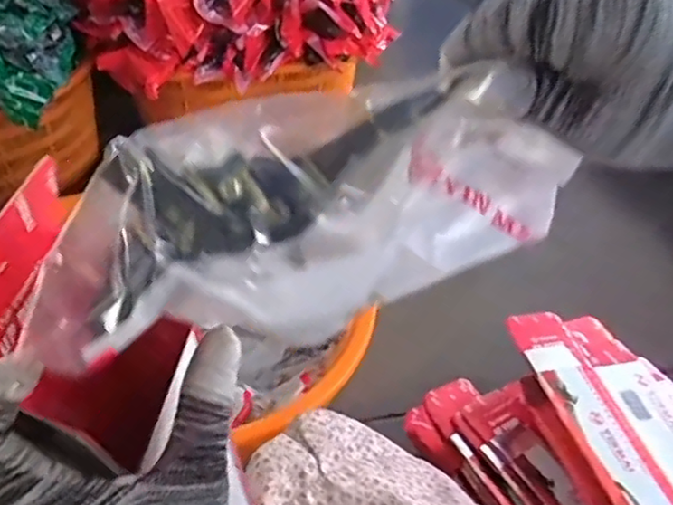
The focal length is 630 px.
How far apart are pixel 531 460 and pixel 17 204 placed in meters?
0.697

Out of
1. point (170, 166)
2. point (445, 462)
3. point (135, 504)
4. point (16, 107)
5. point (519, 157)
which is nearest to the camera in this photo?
point (170, 166)

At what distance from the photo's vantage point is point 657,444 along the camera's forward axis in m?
0.733

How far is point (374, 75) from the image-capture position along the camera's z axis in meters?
1.272

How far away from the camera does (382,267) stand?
0.773 ft

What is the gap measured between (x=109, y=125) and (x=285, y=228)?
1.409 meters

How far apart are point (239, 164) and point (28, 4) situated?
1.004m

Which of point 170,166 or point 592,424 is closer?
point 170,166

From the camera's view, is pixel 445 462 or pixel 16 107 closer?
pixel 445 462

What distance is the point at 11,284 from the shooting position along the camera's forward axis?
24.1cm

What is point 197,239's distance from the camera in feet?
0.709

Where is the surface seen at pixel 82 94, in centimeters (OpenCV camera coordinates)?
(-52.8, -32.8, 126.9)

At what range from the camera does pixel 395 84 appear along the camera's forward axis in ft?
4.218

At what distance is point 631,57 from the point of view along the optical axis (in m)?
0.221

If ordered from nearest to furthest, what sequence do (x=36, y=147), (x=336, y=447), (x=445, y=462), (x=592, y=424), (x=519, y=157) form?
(x=519, y=157) < (x=336, y=447) < (x=592, y=424) < (x=445, y=462) < (x=36, y=147)

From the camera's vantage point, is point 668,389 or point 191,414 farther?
point 668,389

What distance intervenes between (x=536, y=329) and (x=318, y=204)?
667 mm

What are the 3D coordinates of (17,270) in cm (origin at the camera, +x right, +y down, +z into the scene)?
(-12.6, 0.7, 24.4)

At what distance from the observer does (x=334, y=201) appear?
223 millimetres

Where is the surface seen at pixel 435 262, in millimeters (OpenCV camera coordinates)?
(36, 4, 239)

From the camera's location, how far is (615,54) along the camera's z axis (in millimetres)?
221

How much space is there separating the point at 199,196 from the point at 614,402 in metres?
0.683

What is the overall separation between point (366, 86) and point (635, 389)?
76.6cm
